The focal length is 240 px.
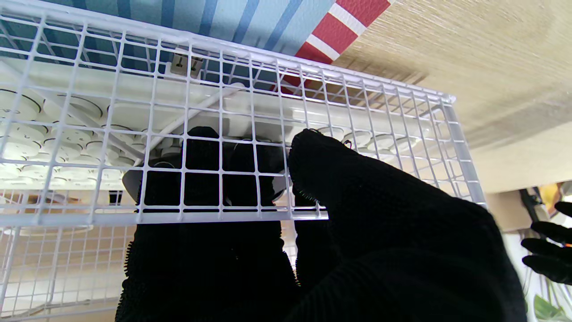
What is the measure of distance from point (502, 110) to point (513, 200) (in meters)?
0.767

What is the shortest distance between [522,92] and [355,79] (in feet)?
0.582

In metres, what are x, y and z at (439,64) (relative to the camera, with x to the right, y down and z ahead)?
(0.108, -0.066, 0.163)

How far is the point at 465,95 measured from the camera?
20.3 cm

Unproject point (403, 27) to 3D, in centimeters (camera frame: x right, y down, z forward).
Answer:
(6.8, -7.3, 13.2)

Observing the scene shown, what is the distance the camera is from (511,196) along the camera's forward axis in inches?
30.31

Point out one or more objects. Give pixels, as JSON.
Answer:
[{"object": "keyboard", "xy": [54, 133]}, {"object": "grey rounded mouse", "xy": [129, 180]}, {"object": "mesh", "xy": [357, 85]}]

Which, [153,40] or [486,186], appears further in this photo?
[486,186]

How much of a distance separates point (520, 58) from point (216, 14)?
200mm

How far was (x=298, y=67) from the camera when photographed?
131 millimetres

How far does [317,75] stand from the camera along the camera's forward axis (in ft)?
0.450

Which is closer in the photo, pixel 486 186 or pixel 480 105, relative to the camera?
pixel 480 105

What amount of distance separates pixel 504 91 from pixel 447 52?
96 mm

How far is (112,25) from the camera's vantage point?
0.343 ft

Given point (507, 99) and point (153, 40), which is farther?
point (507, 99)

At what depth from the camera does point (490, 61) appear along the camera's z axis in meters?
0.163

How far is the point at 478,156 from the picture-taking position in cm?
38.9

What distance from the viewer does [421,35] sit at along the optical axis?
0.452ft
